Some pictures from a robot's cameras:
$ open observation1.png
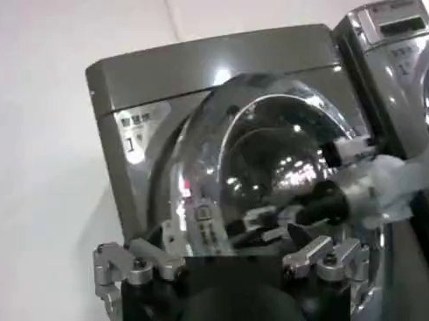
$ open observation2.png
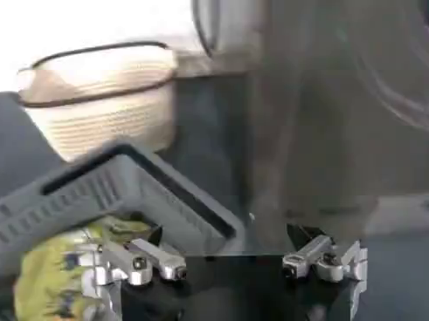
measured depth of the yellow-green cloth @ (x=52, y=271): 444 mm
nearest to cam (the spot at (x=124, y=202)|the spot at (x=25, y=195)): The spot at (x=25, y=195)
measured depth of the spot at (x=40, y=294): 422 mm
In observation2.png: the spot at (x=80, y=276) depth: 436 mm
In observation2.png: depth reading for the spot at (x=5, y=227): 465 mm
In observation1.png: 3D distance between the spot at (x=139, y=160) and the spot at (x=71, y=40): 1185 mm
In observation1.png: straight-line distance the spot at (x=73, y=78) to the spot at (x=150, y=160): 1043 mm
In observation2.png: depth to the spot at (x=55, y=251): 468 mm
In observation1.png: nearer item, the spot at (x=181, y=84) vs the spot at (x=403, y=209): The spot at (x=403, y=209)
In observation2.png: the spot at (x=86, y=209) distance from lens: 544 mm
